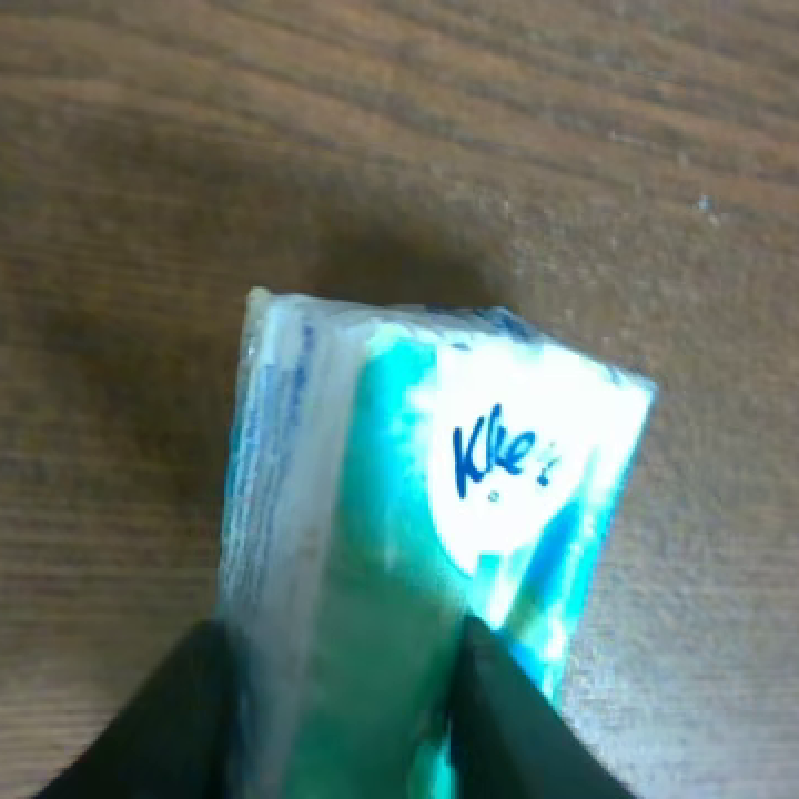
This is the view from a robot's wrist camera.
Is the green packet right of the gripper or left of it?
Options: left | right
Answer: right
